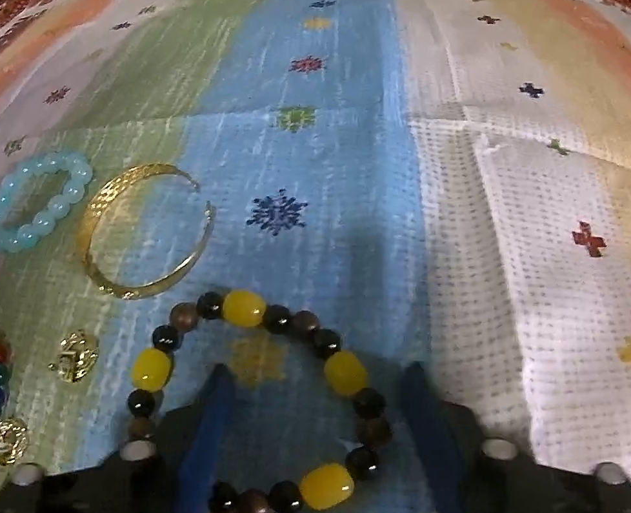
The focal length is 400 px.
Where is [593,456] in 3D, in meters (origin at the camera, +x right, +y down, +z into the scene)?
(0.086, 0.060, 0.088)

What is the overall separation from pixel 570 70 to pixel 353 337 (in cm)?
27.3

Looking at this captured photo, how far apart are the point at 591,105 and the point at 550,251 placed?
0.498 ft

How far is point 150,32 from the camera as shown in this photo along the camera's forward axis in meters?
0.28

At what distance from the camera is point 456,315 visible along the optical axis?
124mm

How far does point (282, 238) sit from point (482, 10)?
0.31m

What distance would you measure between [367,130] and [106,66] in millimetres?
221

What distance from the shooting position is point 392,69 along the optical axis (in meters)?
0.21

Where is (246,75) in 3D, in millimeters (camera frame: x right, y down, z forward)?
(-42, -109, 218)

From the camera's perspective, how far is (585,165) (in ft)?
0.56

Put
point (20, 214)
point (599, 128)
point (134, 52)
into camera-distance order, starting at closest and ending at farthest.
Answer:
point (20, 214), point (599, 128), point (134, 52)

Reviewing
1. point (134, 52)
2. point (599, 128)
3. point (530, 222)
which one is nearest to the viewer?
point (530, 222)

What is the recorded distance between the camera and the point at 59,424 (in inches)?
4.26

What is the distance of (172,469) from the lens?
0.214ft

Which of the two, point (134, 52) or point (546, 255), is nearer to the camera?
point (546, 255)

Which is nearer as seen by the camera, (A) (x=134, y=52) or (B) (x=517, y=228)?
(B) (x=517, y=228)

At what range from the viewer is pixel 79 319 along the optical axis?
133 millimetres

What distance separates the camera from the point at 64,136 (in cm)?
20.2

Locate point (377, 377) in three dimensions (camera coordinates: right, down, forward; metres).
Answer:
(0.019, 0.036, 0.114)

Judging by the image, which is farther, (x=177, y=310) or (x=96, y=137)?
(x=96, y=137)

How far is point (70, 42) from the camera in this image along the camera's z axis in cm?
30.5

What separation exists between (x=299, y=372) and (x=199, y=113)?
15.1cm
